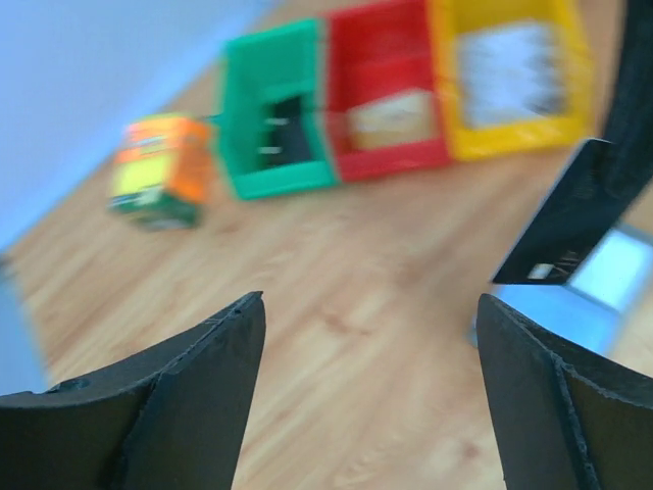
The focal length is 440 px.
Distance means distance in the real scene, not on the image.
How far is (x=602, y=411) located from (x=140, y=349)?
53.7cm

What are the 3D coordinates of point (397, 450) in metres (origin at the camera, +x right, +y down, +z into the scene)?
(0.063, 0.182, 0.382)

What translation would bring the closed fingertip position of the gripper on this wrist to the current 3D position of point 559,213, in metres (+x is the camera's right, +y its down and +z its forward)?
(0.090, -0.033, 0.040)

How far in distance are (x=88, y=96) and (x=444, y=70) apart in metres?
0.482

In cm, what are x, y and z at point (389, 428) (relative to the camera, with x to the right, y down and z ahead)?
(5.7, 16.5, 39.1)

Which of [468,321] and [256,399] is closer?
[468,321]

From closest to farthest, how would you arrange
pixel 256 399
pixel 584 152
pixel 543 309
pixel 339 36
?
pixel 584 152 < pixel 543 309 < pixel 256 399 < pixel 339 36

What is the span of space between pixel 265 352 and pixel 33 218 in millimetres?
453

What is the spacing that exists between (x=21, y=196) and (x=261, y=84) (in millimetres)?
389

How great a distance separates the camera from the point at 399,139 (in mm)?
473

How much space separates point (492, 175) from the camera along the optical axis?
1.399 feet

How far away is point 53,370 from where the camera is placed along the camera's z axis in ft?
1.868

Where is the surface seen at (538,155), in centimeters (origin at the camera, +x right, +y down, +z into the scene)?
(20.9, -8.8, 41.4)

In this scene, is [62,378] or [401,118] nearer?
[401,118]

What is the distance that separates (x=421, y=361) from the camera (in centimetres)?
39.8

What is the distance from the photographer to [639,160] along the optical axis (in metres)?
0.160

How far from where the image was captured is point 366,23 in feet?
1.565

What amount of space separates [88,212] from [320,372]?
0.413 metres

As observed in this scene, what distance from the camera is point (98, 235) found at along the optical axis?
0.614m

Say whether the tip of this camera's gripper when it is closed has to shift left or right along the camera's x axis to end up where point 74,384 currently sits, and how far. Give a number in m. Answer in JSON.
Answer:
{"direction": "left", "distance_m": 0.057}

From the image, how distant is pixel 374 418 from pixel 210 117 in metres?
0.438

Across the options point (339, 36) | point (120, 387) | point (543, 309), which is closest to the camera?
point (120, 387)

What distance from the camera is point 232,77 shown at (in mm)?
510

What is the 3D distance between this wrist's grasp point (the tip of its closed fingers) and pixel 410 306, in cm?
28.1

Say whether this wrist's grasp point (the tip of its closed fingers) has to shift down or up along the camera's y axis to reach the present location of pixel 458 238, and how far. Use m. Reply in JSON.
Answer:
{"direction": "up", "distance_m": 0.025}

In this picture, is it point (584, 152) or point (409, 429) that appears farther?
point (409, 429)

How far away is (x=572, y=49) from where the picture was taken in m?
0.357
